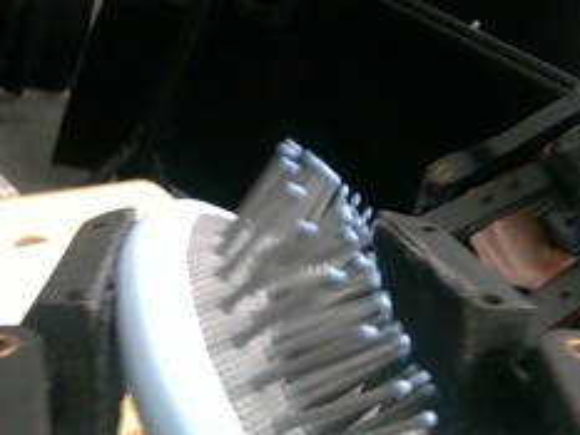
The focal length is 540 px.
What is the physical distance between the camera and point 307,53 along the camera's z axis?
149.4cm

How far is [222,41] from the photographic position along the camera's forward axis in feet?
5.202

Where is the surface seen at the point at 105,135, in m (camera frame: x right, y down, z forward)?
(-0.591, -0.264, 1.661)

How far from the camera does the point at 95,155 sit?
168.9cm

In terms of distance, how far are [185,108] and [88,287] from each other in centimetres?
170.3

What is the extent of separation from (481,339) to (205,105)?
5.412 ft

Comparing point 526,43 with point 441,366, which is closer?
point 441,366

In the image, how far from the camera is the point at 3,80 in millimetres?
2089

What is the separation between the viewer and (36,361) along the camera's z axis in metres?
0.062

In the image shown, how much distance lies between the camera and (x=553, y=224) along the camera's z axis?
8.85 inches

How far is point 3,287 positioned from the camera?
1.346 feet

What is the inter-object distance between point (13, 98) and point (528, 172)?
7.842 ft

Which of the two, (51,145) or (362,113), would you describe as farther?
(51,145)

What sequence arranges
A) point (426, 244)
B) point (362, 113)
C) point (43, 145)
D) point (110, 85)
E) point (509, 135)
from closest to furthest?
point (426, 244) < point (509, 135) < point (362, 113) < point (110, 85) < point (43, 145)

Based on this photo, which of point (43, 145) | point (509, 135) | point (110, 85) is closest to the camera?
point (509, 135)

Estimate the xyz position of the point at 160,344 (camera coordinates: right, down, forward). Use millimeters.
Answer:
(-18, 18, 73)

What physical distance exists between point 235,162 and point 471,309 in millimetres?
1623

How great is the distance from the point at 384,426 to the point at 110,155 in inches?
68.27

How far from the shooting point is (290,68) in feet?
5.011

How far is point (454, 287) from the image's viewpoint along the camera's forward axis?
8.5 cm

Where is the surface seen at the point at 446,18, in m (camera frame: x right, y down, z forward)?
(0.355, -0.462, 1.314)

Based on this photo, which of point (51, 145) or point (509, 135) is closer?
point (509, 135)
